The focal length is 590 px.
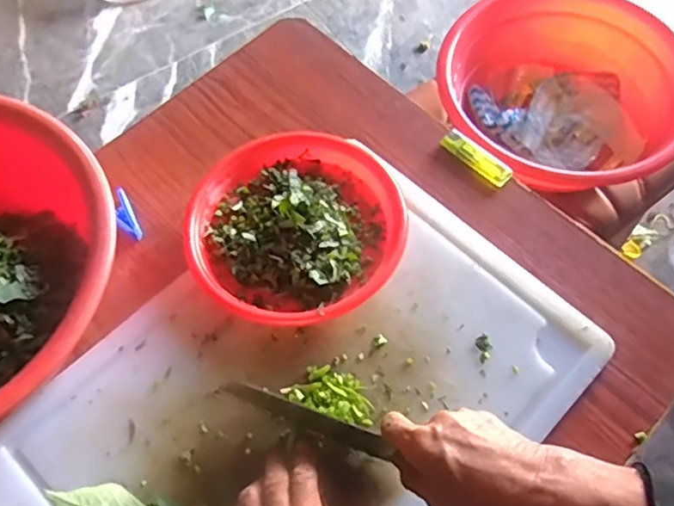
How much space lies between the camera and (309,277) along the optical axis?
533 mm

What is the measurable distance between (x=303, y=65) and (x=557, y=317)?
395 millimetres

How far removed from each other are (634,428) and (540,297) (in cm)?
14.3

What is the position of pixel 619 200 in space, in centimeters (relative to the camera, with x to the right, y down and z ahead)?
(38.4, -7.0, 78.8)

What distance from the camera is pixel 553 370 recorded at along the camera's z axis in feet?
1.677

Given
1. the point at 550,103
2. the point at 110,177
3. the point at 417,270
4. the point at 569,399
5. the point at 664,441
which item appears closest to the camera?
the point at 569,399

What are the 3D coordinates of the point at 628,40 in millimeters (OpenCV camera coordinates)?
(410, -296, 831)

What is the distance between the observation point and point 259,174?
0.605 meters

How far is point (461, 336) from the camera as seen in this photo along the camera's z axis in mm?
526

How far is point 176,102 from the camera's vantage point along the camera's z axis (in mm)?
678

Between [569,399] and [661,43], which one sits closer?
[569,399]

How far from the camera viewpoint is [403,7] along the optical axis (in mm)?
1536

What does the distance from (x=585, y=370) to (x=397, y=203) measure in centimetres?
23.2

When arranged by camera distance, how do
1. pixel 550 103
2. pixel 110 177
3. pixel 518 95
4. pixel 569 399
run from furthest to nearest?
1. pixel 518 95
2. pixel 550 103
3. pixel 110 177
4. pixel 569 399

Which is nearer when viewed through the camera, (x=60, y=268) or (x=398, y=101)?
(x=60, y=268)

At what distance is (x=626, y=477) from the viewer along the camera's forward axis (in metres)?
0.350

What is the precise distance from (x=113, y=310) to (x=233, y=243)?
0.133 metres

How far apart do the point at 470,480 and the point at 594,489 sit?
0.242ft

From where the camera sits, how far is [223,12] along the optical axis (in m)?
1.495

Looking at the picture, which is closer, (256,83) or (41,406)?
(41,406)

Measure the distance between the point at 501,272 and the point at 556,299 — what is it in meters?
0.057

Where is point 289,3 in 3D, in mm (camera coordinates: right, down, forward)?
(-114, -610, 1514)

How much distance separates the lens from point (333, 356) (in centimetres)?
51.6
